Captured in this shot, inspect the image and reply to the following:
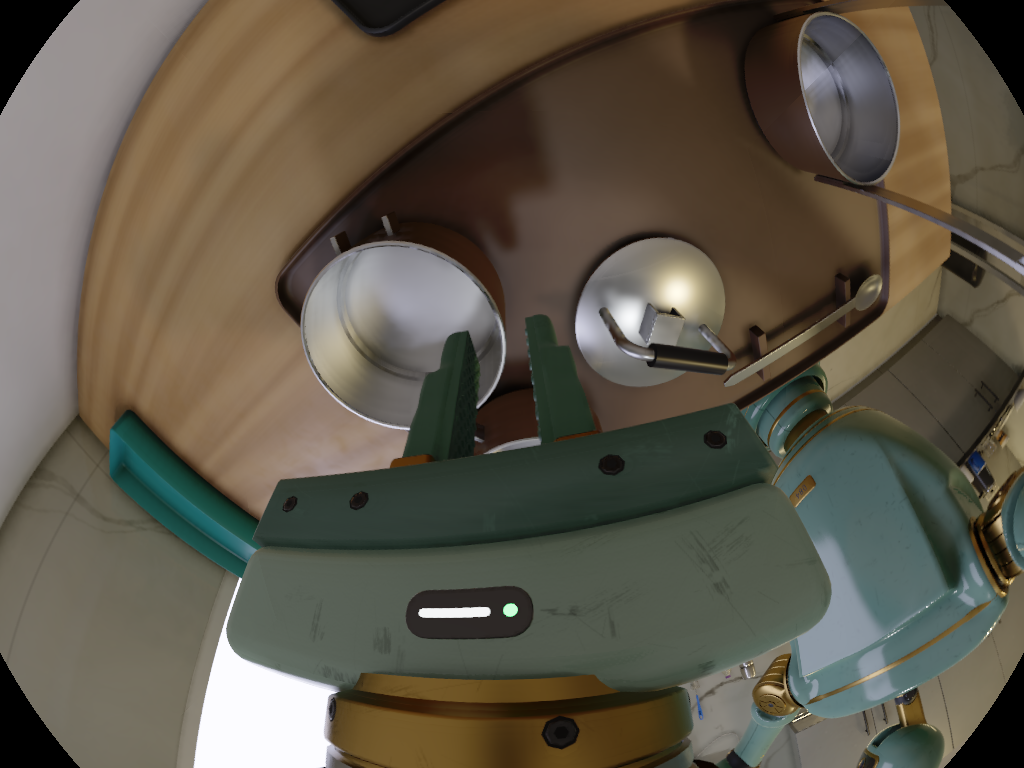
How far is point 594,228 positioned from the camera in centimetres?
18.6

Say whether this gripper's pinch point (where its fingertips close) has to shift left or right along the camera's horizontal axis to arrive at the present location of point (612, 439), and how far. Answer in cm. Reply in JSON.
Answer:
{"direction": "right", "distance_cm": 2.4}

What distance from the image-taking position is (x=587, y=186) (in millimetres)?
172

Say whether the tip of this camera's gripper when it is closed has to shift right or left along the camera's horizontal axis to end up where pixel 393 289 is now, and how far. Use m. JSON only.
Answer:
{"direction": "left", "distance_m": 0.070}

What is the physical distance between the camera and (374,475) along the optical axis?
0.070 m

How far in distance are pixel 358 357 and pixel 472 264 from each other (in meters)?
0.113

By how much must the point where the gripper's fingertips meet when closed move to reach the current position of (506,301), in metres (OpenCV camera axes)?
(0.001, -0.033, 0.062)

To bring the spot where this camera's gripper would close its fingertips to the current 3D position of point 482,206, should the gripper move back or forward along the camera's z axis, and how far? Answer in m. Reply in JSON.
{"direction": "forward", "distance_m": 0.026}

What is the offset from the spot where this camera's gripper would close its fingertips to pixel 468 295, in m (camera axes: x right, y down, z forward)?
(-0.022, -0.037, 0.057)

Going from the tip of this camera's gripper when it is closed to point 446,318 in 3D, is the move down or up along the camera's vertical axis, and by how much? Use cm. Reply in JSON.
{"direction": "up", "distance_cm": 2.4}

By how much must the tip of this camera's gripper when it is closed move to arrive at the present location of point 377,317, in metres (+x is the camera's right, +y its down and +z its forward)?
(-0.084, -0.026, 0.063)

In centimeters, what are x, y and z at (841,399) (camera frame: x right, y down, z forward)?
(189.4, 8.9, 136.6)

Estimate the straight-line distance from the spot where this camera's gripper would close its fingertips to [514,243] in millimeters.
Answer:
75

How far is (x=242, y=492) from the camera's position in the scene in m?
0.346

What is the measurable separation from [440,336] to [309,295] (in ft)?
0.310

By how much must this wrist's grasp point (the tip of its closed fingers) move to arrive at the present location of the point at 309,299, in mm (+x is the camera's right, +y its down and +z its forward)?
(-96, -24, -3)

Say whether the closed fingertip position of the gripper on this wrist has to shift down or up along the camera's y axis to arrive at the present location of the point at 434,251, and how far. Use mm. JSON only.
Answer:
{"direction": "up", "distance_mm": 39}

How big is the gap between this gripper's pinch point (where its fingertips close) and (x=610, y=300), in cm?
9.0

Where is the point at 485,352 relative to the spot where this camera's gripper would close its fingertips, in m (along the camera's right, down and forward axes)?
(-0.013, -0.003, 0.075)

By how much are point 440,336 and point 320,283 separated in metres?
0.088
